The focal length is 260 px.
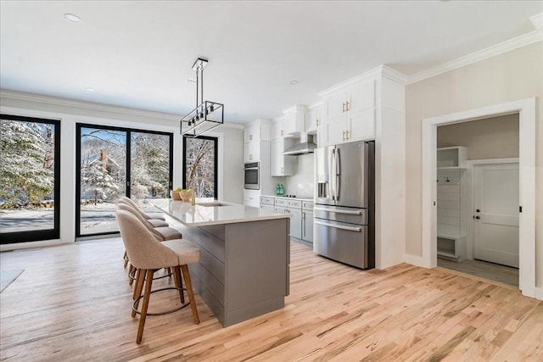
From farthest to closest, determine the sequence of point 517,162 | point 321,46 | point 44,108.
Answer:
1. point 44,108
2. point 517,162
3. point 321,46

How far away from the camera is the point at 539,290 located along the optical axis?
8.42ft

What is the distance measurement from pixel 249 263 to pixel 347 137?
2503 millimetres

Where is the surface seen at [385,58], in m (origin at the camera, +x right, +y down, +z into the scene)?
(1.37, -1.48, 3.11)

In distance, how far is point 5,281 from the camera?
9.77 feet

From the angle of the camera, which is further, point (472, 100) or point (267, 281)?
point (472, 100)

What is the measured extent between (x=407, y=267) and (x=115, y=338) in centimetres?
342

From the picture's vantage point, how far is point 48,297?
259 cm

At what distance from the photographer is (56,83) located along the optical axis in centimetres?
391

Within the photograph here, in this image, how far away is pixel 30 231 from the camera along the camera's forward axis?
4559 millimetres

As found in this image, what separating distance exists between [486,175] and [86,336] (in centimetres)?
534

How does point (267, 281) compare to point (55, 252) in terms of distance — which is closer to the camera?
point (267, 281)

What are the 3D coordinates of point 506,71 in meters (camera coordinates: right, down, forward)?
(2.55, -1.19, 2.81)

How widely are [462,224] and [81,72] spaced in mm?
6182

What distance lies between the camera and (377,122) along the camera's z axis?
11.4 feet

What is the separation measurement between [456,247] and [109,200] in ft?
20.7

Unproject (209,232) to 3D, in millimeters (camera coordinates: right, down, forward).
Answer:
(-580, 481, 2402)

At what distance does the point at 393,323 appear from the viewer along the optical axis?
2148mm

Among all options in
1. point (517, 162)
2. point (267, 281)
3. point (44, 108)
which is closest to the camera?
point (267, 281)

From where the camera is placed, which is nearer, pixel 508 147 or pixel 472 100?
pixel 472 100

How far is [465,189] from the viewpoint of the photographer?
4227 millimetres

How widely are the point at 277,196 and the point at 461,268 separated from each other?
349cm

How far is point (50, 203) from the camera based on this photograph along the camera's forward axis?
4.70 meters
